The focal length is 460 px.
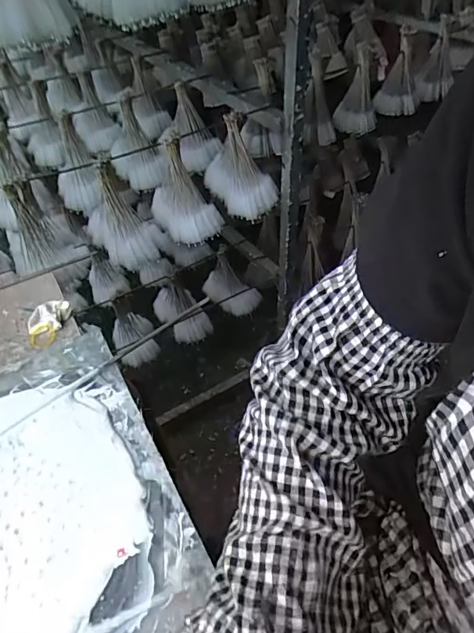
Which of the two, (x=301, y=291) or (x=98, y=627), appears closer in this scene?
(x=98, y=627)

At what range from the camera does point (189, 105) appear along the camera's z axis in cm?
104.7

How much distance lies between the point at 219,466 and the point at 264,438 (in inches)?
34.09

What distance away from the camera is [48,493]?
1.352 feet

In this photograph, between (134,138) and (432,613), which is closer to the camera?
(432,613)

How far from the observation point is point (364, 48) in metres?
1.050

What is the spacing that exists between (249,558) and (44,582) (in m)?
0.182

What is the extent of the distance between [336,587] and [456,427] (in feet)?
0.501

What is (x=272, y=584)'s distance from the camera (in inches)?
11.12

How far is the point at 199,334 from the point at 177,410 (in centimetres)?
20.7

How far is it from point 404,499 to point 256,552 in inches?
8.18

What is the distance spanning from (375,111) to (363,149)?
41.4 cm

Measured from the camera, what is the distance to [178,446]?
1161 mm

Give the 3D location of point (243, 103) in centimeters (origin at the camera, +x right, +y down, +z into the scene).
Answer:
(1.4, -45.4, 97.1)

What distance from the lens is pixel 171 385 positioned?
133.1cm

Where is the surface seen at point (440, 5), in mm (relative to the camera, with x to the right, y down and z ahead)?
(607, -923, 1358)

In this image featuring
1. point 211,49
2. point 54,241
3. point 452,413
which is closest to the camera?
point 452,413

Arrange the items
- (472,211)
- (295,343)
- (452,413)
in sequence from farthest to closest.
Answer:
(295,343), (452,413), (472,211)

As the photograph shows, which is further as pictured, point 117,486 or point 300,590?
point 117,486

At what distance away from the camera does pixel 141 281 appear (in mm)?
1269

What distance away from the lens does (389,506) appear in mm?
456

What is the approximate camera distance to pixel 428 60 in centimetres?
119.2

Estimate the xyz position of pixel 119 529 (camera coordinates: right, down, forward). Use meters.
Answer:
(-0.101, 0.182, 0.390)
